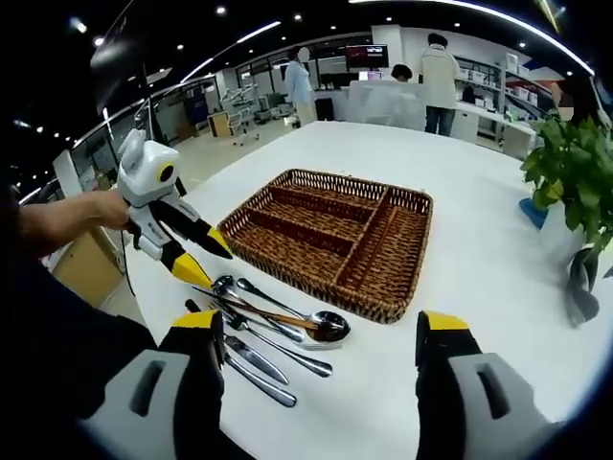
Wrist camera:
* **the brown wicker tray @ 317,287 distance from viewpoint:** 26 cm.
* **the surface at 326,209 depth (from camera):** 41 cm.
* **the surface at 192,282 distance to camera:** 18 cm.
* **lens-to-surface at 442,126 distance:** 172 cm.
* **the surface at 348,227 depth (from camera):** 37 cm.
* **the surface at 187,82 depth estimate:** 409 cm.
